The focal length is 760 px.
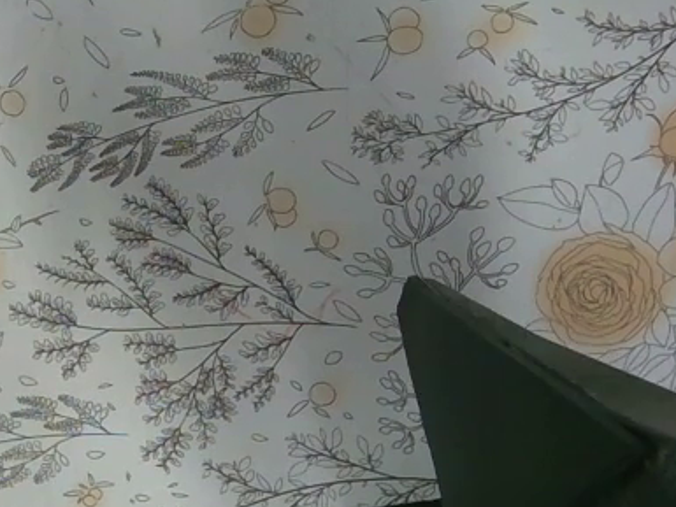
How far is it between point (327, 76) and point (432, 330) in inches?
5.25

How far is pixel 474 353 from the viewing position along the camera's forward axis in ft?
0.39

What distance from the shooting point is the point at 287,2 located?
0.24m

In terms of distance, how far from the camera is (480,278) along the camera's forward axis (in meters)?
0.27

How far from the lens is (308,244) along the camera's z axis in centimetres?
26.1

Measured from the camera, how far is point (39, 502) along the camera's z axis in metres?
0.28

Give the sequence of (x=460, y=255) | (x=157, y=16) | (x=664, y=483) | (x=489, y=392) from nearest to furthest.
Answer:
(x=664, y=483) < (x=489, y=392) < (x=157, y=16) < (x=460, y=255)

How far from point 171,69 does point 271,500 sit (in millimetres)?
157

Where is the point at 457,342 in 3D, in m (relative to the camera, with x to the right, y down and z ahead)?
(0.018, 0.014, 0.127)

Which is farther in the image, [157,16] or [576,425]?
[157,16]

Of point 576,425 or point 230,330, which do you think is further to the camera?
point 230,330

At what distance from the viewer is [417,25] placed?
0.25 metres

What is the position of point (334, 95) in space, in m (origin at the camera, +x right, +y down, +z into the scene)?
(-0.002, -0.052, 0.251)

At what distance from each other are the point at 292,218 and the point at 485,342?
0.15 metres

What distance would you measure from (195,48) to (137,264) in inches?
3.03

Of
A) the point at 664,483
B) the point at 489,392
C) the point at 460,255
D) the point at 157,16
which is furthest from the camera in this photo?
the point at 460,255

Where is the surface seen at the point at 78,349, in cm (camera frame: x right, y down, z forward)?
(-9.4, 3.5, 26.4)

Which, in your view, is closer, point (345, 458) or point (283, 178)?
point (283, 178)

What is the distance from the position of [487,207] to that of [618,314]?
0.182ft

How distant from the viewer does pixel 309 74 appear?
24.9 cm

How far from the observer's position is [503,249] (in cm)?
26.5

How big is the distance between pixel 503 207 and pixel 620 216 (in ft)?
0.12

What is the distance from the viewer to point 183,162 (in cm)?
25.3
